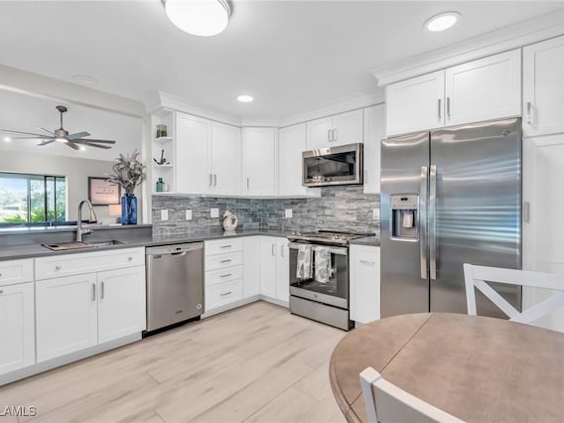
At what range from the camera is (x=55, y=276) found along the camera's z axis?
2.19m

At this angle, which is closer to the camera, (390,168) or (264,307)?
(390,168)

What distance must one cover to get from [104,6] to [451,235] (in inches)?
105

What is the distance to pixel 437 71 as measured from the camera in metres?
2.23

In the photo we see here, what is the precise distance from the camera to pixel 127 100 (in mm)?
3186

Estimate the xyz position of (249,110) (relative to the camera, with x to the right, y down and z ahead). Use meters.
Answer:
(-0.39, -1.23, 3.55)

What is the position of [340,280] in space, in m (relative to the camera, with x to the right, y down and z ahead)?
(0.59, 0.70, 2.93)

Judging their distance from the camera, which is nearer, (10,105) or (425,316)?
(425,316)

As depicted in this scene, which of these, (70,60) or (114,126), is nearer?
(70,60)

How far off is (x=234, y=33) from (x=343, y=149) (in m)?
1.65

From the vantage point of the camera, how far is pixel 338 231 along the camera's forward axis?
11.6 ft

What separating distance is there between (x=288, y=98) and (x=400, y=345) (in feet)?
9.17

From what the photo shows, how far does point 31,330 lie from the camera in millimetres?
2076

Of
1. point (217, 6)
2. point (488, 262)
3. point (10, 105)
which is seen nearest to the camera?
point (217, 6)

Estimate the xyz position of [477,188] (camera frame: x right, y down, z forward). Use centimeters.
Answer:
(134, -16, 199)

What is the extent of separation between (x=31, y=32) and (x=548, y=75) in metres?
3.41

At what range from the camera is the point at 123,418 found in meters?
1.69

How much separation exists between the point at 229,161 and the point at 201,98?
839mm

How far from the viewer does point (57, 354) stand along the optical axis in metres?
2.19

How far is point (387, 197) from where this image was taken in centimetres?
239

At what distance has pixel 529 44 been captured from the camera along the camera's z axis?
6.19 ft

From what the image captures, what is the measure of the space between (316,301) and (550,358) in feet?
7.70

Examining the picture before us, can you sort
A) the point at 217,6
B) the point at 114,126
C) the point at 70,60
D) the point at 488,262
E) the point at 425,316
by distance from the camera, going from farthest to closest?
the point at 114,126 > the point at 70,60 > the point at 488,262 > the point at 217,6 > the point at 425,316
